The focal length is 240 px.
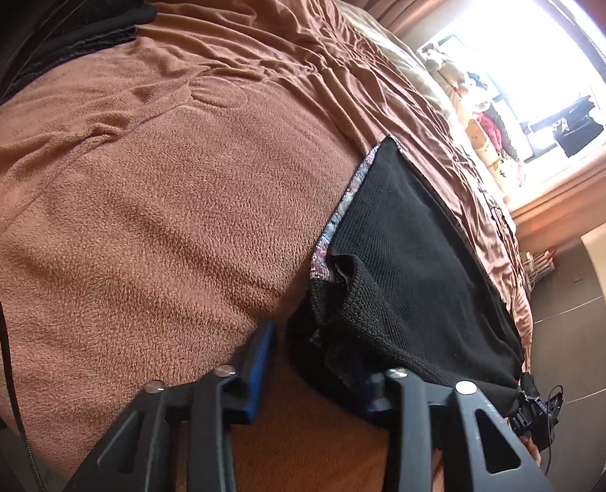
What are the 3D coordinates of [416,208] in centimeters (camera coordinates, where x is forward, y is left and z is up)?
(24.0, -12.4, 4.3)

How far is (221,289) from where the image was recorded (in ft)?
0.354

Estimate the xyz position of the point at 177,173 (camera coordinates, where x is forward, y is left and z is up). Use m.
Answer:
(0.118, 0.071, 0.042)

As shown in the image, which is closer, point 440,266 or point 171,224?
point 171,224

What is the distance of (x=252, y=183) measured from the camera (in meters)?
0.147

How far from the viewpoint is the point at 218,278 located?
109 mm

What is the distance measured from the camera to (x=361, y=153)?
0.247m

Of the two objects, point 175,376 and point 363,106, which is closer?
point 175,376

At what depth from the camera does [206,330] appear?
9.4 cm

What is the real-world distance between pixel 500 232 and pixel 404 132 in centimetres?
61.2

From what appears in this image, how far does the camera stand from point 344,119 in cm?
24.6

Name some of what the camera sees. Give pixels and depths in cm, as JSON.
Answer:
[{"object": "brown fleece blanket", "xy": [169, 208], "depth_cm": 10.7}, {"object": "rumpled brown sheet", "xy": [384, 72], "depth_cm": 58.1}, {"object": "black knit pants", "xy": [403, 247], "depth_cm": 19.1}]

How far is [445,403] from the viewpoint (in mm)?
56

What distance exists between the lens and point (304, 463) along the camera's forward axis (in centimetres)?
8.5

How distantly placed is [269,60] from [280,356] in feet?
1.037

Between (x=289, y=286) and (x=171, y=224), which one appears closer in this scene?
(x=171, y=224)

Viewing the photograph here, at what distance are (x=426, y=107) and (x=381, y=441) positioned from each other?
874mm

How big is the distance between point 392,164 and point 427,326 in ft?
0.599
